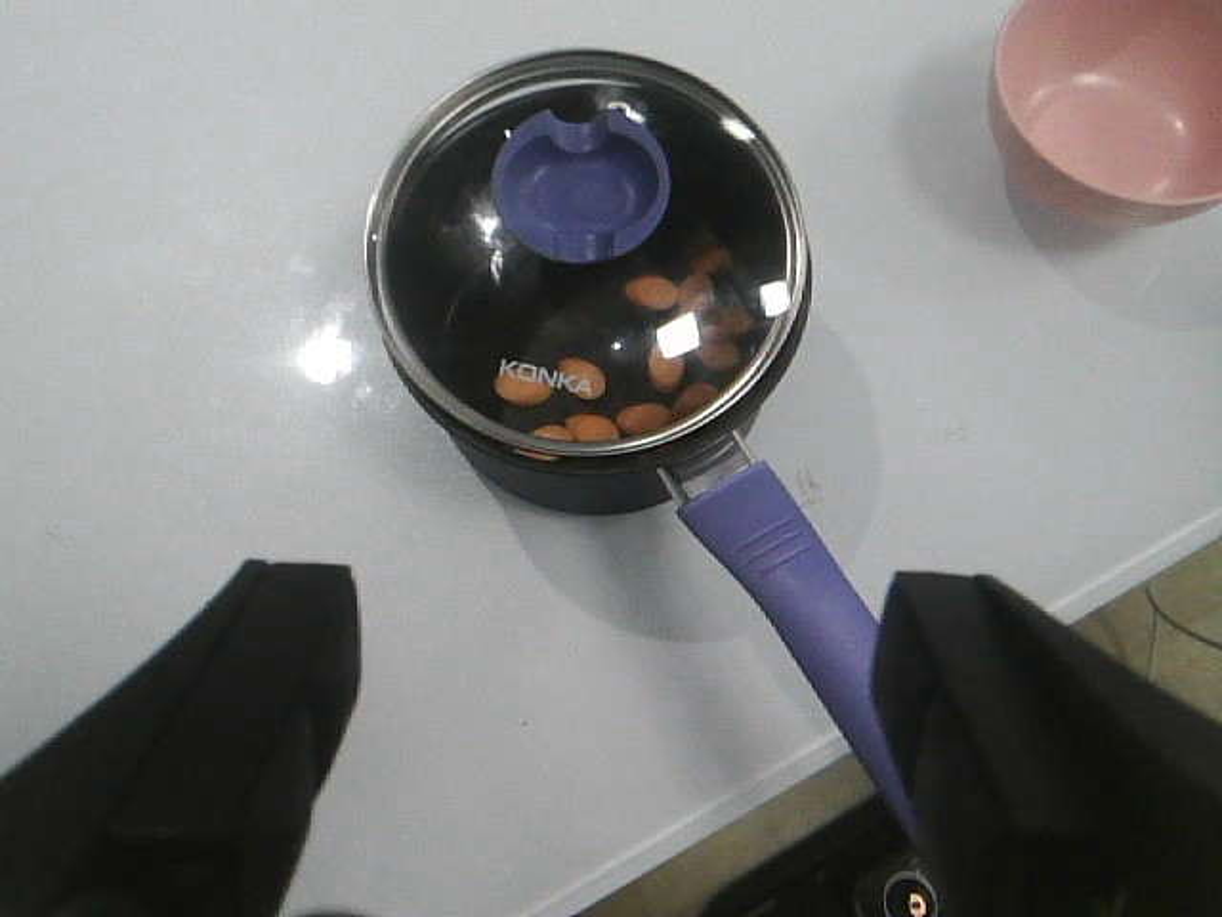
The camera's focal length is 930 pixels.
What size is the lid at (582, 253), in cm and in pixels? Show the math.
Physical size ~ 17.0 cm
Endpoints: (374, 300), (797, 206)
Size in the image = sqrt((797 - 374)**2 + (300 - 206)**2) = 433 px
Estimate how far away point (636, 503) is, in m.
0.406
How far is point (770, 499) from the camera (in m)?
0.337
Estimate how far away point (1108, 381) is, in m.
0.441
